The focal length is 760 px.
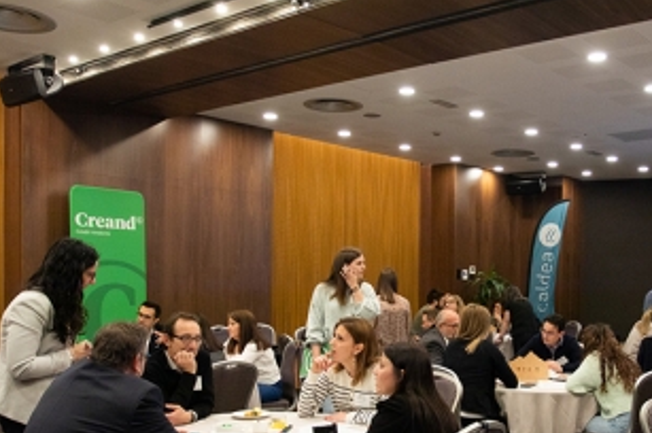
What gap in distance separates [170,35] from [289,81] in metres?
1.24

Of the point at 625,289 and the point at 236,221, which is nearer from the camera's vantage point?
the point at 236,221

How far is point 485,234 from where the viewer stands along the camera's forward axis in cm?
1420

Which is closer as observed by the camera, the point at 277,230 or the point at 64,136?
the point at 64,136

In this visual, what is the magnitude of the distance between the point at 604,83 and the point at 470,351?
4.17 m

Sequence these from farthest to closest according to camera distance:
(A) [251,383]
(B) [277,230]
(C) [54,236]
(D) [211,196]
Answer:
(B) [277,230]
(D) [211,196]
(C) [54,236]
(A) [251,383]

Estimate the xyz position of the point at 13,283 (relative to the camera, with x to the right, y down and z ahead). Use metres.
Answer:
(-3.14, 0.73, 8.28)

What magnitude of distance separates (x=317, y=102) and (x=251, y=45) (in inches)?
104

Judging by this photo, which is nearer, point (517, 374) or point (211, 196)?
point (517, 374)

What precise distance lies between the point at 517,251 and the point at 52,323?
1182 centimetres

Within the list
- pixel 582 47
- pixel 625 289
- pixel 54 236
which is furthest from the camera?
pixel 625 289

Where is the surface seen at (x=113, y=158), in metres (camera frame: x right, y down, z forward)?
(-2.30, -0.60, 8.97)

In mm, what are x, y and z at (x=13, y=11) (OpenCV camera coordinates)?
(-2321, -1515, 6407)

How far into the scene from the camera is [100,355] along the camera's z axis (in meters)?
2.83

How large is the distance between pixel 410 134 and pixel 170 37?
16.0 ft

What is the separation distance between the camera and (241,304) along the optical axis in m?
9.92

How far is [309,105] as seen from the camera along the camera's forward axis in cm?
938

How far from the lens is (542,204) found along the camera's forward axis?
1464cm

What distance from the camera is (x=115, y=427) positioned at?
264 centimetres

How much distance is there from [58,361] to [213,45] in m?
3.61

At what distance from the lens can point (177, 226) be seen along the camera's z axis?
9.51 metres

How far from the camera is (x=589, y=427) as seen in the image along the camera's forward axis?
4.74m

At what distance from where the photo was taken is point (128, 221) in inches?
348
